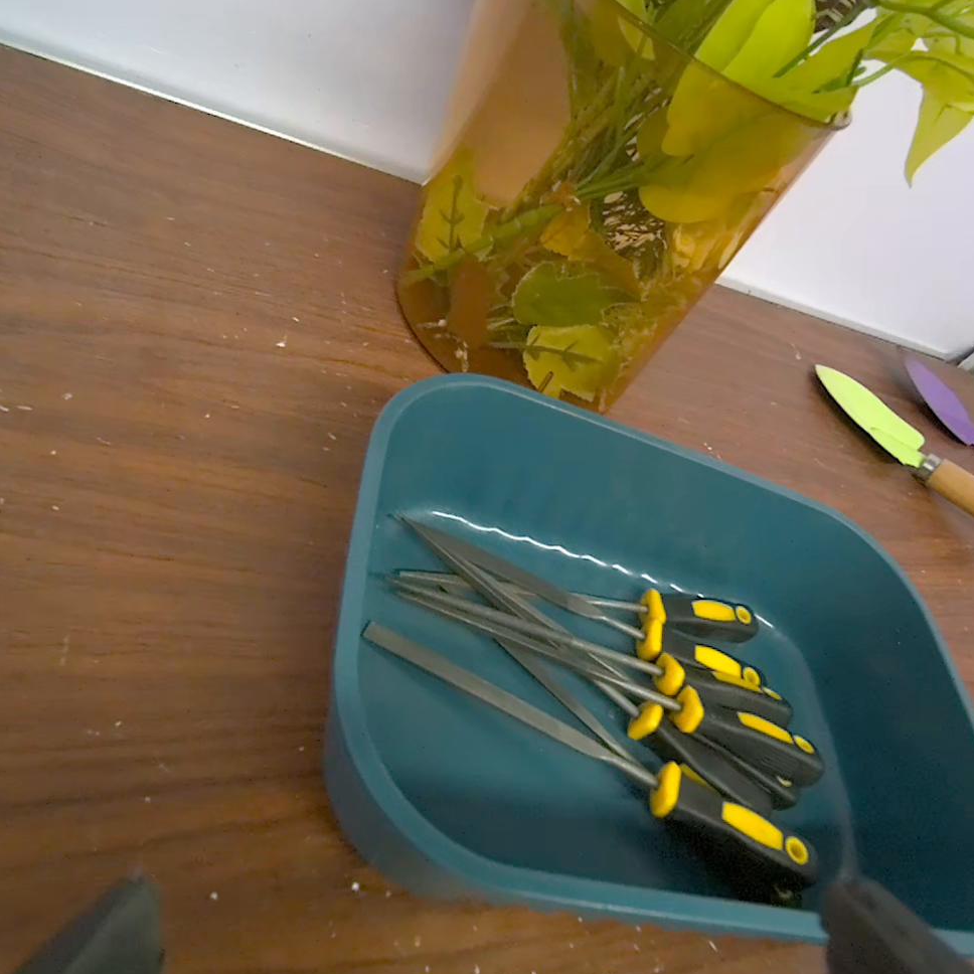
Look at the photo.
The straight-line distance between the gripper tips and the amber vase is 10.4 in.
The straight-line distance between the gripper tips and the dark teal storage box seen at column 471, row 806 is 5.5 in.
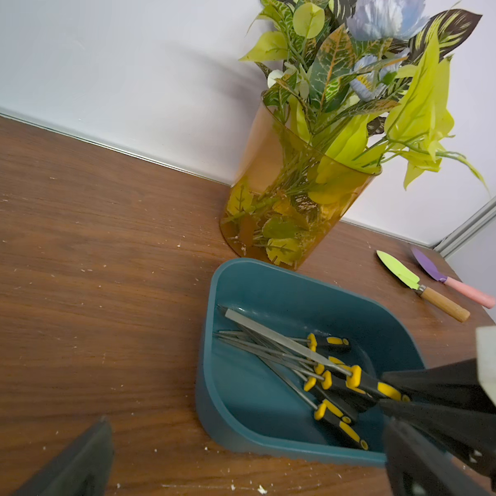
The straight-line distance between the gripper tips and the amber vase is 10.9 in.
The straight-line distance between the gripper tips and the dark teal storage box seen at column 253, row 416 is 6.9 in.
